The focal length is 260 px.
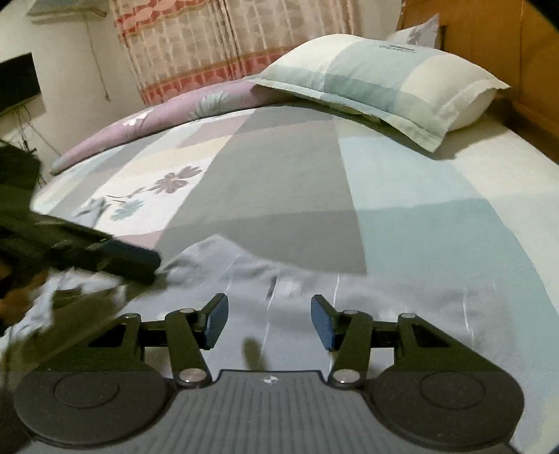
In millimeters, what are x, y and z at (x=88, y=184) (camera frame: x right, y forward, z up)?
(-563, 641, 170)

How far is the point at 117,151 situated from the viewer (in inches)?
35.08

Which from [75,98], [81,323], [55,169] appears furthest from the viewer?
[75,98]

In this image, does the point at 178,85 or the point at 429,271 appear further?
the point at 178,85

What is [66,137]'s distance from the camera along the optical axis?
5.267 ft

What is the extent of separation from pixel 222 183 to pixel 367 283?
277 mm

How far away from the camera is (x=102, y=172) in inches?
27.42

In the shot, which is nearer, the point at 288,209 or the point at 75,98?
the point at 288,209

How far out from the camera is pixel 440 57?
344mm

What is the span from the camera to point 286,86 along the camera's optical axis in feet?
2.21

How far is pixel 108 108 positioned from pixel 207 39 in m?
1.24

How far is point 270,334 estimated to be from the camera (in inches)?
7.15

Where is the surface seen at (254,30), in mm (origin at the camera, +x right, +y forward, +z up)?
(-159, 1789, 1885)

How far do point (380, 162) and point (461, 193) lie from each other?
0.13 m

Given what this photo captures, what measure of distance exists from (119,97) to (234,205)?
293.3cm

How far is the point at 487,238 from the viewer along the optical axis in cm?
19.5

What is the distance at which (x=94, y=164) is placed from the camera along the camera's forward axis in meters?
0.85
